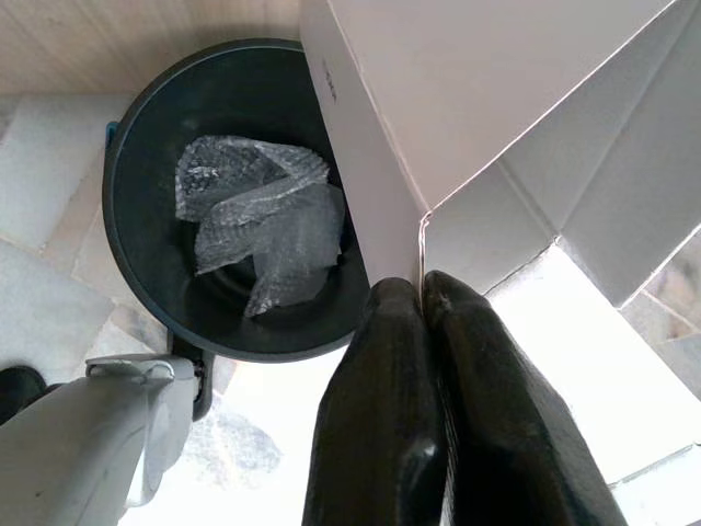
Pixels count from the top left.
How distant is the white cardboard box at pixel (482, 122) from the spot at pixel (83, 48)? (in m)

~0.522 m

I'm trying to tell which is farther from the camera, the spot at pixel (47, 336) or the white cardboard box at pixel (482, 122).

the spot at pixel (47, 336)

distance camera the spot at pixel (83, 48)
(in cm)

~47.7 cm

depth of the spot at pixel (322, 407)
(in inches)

~2.5 in

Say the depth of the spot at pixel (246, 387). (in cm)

~65.0 cm

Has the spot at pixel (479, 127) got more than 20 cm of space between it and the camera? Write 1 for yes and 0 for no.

0

